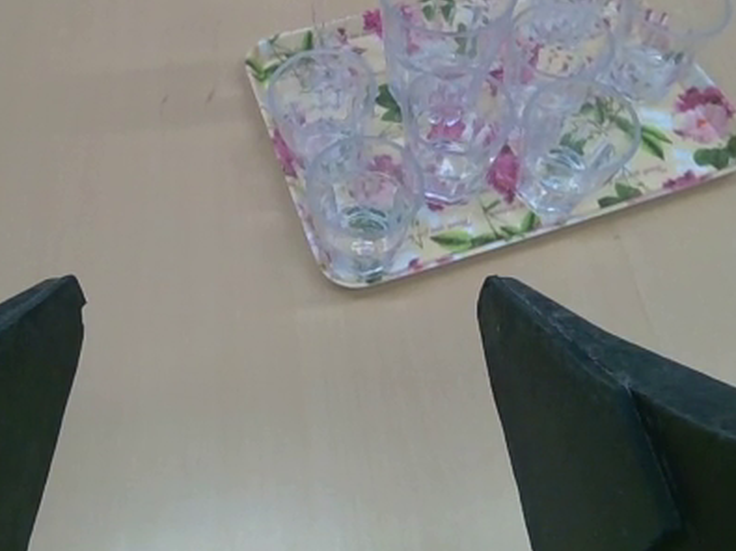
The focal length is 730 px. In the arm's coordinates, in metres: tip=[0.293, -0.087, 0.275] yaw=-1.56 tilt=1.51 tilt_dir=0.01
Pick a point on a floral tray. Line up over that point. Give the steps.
Floral tray: pixel (699, 140)
Going straight down, the gripper lands at: (322, 548)
Error right in the image ≈ 0.255 m
Error up in the image ≈ 0.241 m
Image right, in the arm's axes = (cos(yaw), sin(yaw)) = (cos(-1.56), sin(-1.56)) = (0.011, -1.000)
Image up, in the arm's axes = (-sin(yaw), cos(yaw)) = (1.000, 0.011)
Move = error right × image right + error up × image up = 0.255 × (0.011, -1.000) + 0.241 × (1.000, 0.011) = (0.244, -0.252) m
Goal = tip + move = (0.293, -0.087) + (0.244, -0.252) = (0.537, -0.339) m
Distance to move = √(0.244² + (-0.252)²) = 0.351 m
Already lined up (within 0.02 m)? 0.351 ≥ 0.02, so no
